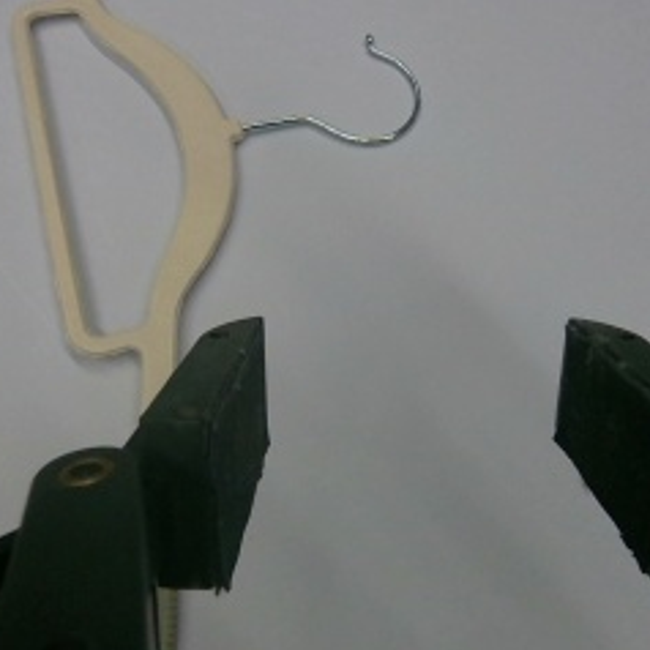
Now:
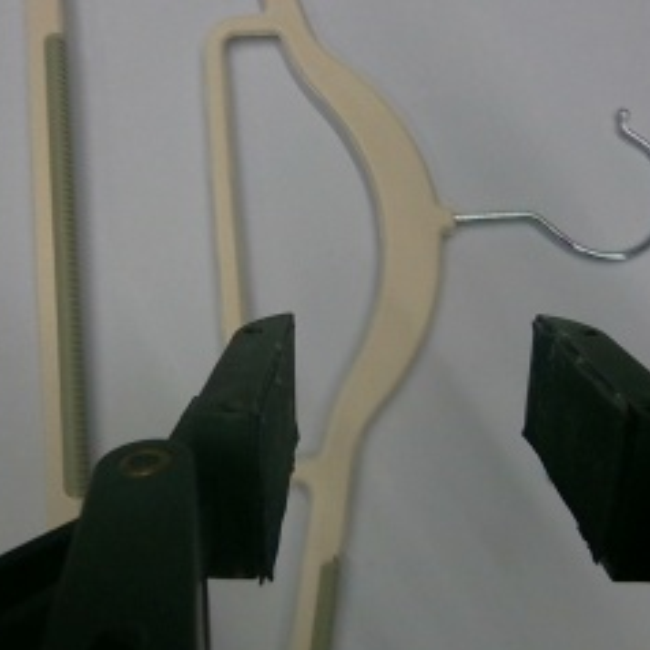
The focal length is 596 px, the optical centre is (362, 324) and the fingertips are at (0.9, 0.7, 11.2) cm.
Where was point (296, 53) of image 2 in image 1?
[93, 23]
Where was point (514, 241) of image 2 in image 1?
[295, 142]
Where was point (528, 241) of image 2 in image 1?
[307, 140]
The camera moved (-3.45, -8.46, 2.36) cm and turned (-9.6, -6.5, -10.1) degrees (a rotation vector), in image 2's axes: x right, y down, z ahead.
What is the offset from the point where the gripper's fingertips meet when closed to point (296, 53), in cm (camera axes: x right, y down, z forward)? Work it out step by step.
In image 1: (93, 23)
Lens distortion: small
With the camera's turn undone = (93, 23) rotated by (9.6, 6.5, 10.1) degrees = (214, -140)
Disparity in y = -140 - 53 = -193 px
Pixels from centre = -140 - 324 = -464 px
Depth = (focal length * move down - pixels from centre * move ahead) / disparity = (596 * (-8.46) - (-464) * 2.36) / (-193) = (-5042.16 - (-1095.04)) / (-193) = -3947.12 / (-193) = 20.5 cm
Right of the camera = (x - centre x) * depth / focal length = (296 - 362) * 20.5 / 596 = -2.3 cm
Down from the camera = (y - centre y) * depth / focal length = (53 - 324) * 20.5 / 596 = -9.3 cm
Offset = (right, down, depth) - fingertips = (-2.3, -9.3, 20.5) - (0.9, 0.7, 11.2) = (-3.2, -10.0, 9.3) cm
Between the fingers? no
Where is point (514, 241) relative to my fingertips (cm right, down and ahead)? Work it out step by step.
In image 1: (295, 142)
Lens distortion: small
With the camera's turn undone = (295, 142) rotated by (9.6, 6.5, 10.1) degrees = (405, 23)
Disparity in y = 23 - 241 = -218 px
Pixels from centre = 23 - 324 = -301 px
Depth = (focal length * move down - pixels from centre * move ahead) / disparity = (596 * (-8.46) - (-301) * 2.36) / (-218) = (-5042.16 - (-710.36)) / (-218) = -4331.8 / (-218) = 19.9 cm
Right of the camera = (x - centre x) * depth / focal length = (514 - 362) * 19.9 / 596 = 5.1 cm
Down from the camera = (y - centre y) * depth / focal length = (241 - 324) * 19.9 / 596 = -2.8 cm
Offset = (right, down, depth) - fingertips = (5.1, -2.8, 19.9) - (0.9, 0.7, 11.2) = (4.2, -3.5, 8.7) cm
Between the fingers? no
